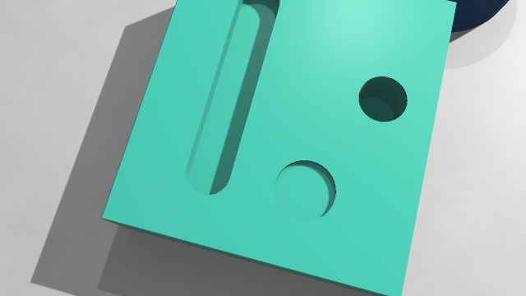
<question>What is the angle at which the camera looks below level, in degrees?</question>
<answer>75°</answer>
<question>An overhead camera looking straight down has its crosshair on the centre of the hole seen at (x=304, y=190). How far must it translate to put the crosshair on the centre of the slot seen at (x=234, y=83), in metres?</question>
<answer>0.067m</answer>
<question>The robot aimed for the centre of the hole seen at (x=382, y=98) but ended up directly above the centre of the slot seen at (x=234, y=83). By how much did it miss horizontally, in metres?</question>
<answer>0.077m</answer>
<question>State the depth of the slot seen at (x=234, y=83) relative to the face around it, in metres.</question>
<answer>0.011m</answer>
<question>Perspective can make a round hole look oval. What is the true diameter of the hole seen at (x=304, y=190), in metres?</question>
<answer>0.030m</answer>
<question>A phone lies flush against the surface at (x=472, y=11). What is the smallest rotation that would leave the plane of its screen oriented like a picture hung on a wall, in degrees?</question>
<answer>1°</answer>
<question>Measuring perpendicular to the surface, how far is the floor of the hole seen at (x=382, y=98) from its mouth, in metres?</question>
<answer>0.030m</answer>
